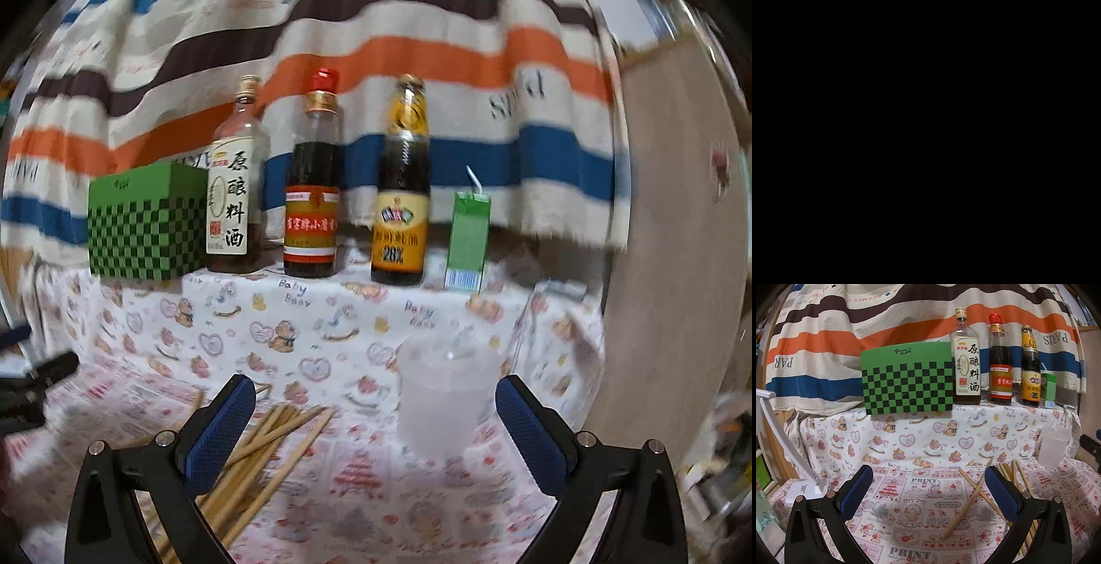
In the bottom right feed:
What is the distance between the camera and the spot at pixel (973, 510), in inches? Close to 7.1 in.
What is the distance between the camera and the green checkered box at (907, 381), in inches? Close to 9.0 in.
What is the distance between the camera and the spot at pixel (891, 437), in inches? Close to 11.5 in.
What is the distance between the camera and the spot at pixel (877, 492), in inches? Close to 9.1 in.
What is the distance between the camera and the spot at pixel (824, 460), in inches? Close to 12.6 in.
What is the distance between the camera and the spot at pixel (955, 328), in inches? Close to 9.7 in.
